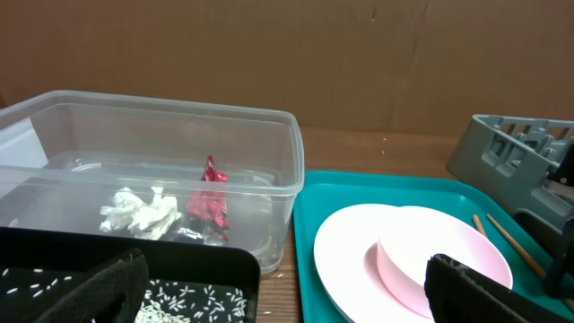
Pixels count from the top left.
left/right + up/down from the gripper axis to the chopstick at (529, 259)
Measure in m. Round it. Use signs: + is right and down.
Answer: [+0.29, +0.18]
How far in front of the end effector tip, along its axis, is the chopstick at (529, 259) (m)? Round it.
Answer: 0.19
